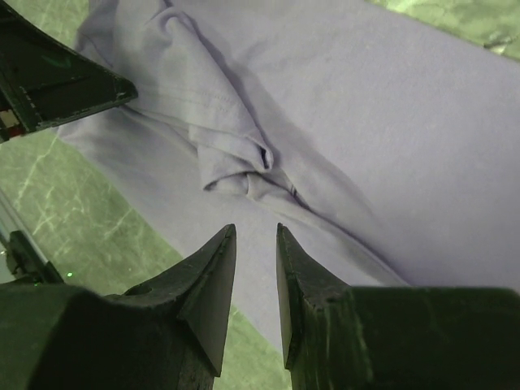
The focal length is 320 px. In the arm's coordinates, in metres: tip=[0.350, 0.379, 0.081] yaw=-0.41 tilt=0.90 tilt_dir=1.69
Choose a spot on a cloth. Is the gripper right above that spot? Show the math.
Cloth: pixel (338, 115)
Where the gripper would land: (308, 213)
Error right in the picture ~ 0.016 m
Error up in the picture ~ 0.058 m
Picture right, in the arm's axes = (cos(yaw), sin(yaw)) = (cos(-0.41), sin(-0.41)) = (0.917, -0.399)
Picture up, in the arm's axes = (-sin(yaw), cos(yaw)) = (0.399, 0.917)
Move = error right * picture right + error up * picture up = 0.016 * (0.917, -0.399) + 0.058 * (0.399, 0.917) = (0.038, 0.047) m
Target = tip + move = (0.350, 0.379) + (0.038, 0.047) = (0.388, 0.426) m
Distance to move = sqrt(0.038**2 + 0.047**2) = 0.060 m
Lined up (within 0.02 m)? 0.060 >= 0.02, so no
